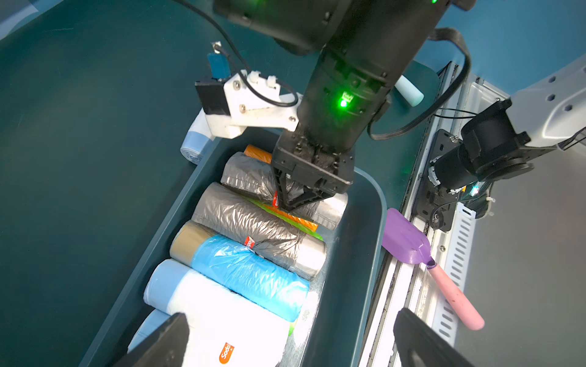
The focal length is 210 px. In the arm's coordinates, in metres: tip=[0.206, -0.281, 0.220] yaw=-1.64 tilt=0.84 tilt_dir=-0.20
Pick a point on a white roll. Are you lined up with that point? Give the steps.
White roll: pixel (222, 305)
Where the gripper would land, going straight down: (270, 295)
Error right in the picture ≈ -0.048 m
Error up in the picture ≈ -0.008 m
Picture right, in the arm's axes = (cos(yaw), sin(yaw)) = (cos(-1.64), sin(-1.64)) = (-0.069, -0.998)
Picture up, in the arm's axes = (-sin(yaw), cos(yaw)) = (0.998, -0.069)
Move = error right × picture right + error up × picture up = -0.048 × (-0.069, -0.998) + (-0.008) × (0.998, -0.069) = (-0.005, 0.048) m
Goal = tip + move = (0.206, -0.281) + (-0.005, 0.048) = (0.201, -0.233) m
Length of the move = √((-0.005)² + 0.048²) = 0.048 m
Lined up (within 0.02 m)? 0.048 ≥ 0.02, so no
